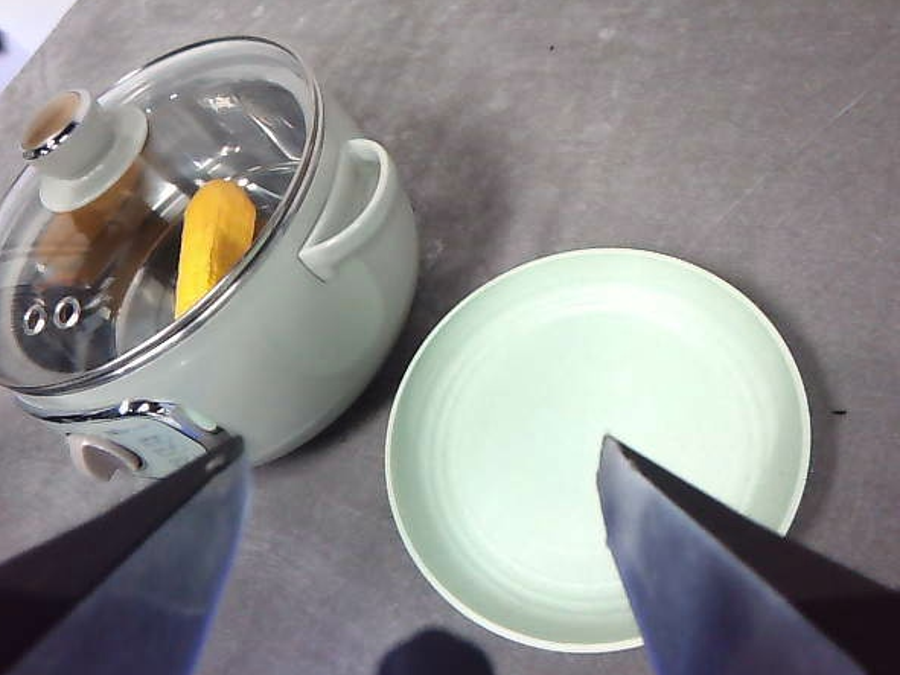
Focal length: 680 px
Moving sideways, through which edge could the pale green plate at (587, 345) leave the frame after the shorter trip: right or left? right
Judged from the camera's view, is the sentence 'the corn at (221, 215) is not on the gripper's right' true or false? true
